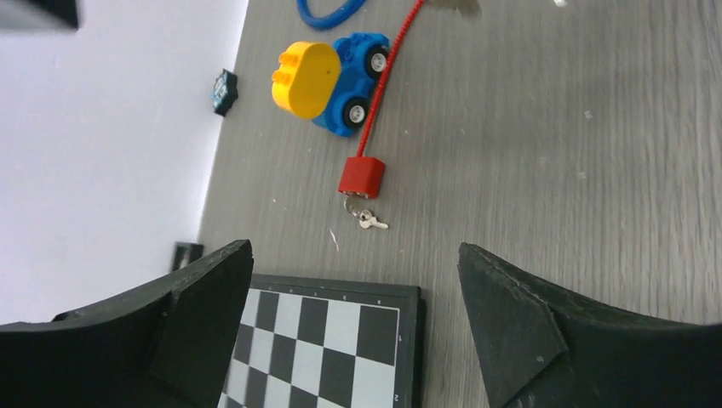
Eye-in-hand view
Question: So is the chessboard located at (329, 348) left of the fingers, or right of them?
Answer: Left, judging by the image.

Question: Robot, how far forward along the tool axis is the red lock located at (362, 174) from your fingertips? (Unit: centimeters)
Answer: Looks like 12.9 centimetres.

Question: Need depth of the chessboard located at (329, 348) from the camera. (Unit: centimeters)
Answer: That's 27.7 centimetres.

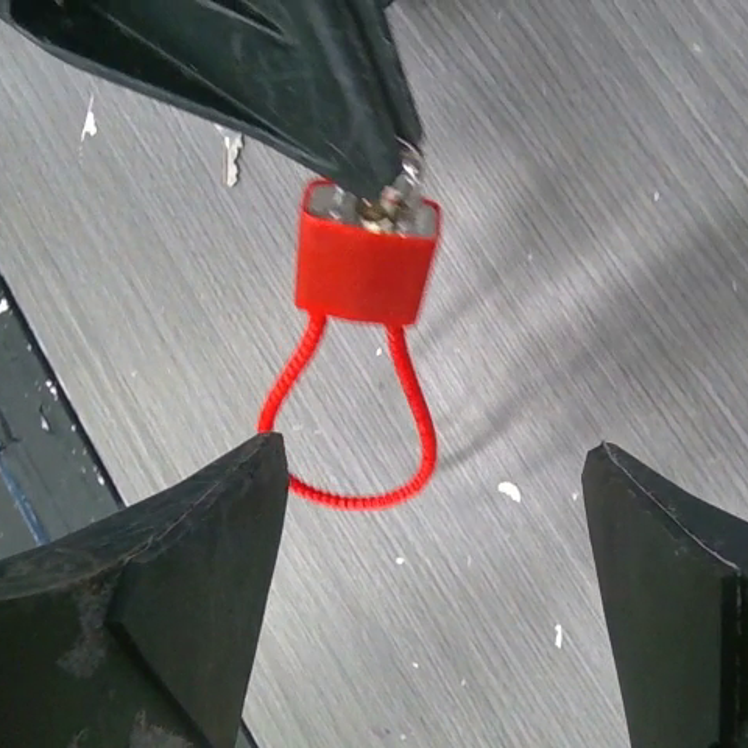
Question: So is the red padlock located at (363, 265) left of the fingers, or right of them?
Answer: Left, judging by the image.

Question: Robot, how far forward along the tool axis is the red padlock located at (363, 265) from your fingertips? (Unit: centimeters)
Answer: Looks like 4.0 centimetres.

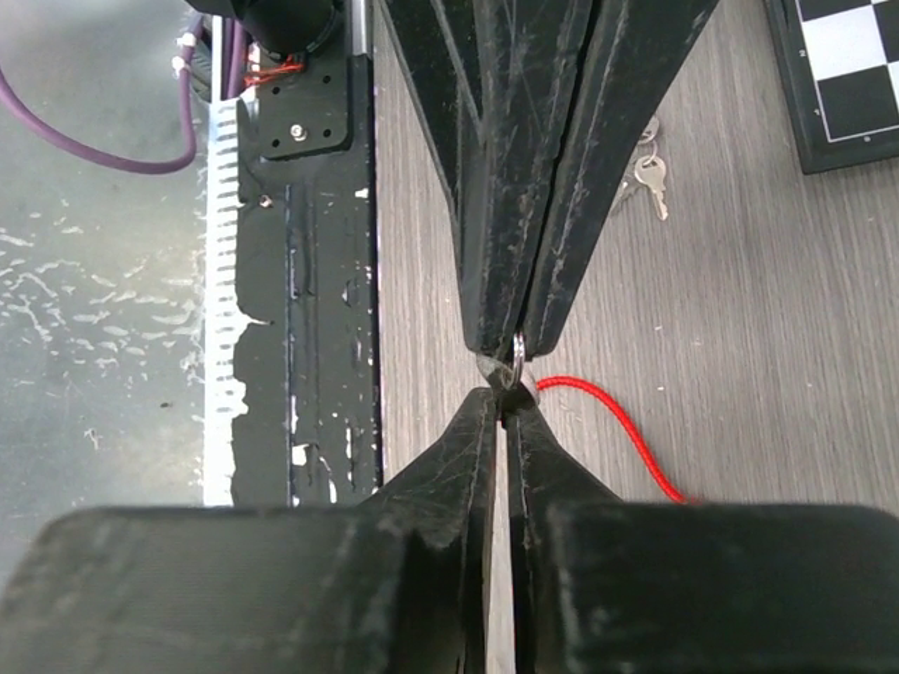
Question: So is the small silver key located at (649, 167) left of the fingers, or right of them?
Answer: Right, judging by the image.

Question: Robot, how far forward along the tool axis is the small silver key located at (649, 167) from your fingertips? (Unit: centimeters)
Answer: Looks like 22.6 centimetres.

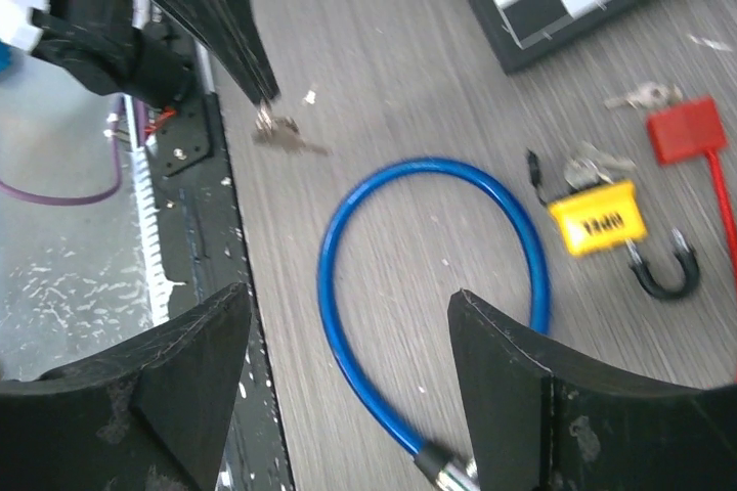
Question: So is the yellow padlock located at (598, 217) left of the fingers, or right of them?
Answer: Right, judging by the image.

Question: Robot, how far forward along the tool axis is the yellow padlock located at (598, 217) from your fingertips? (Unit: centimeters)
Answer: Looks like 10.0 centimetres.

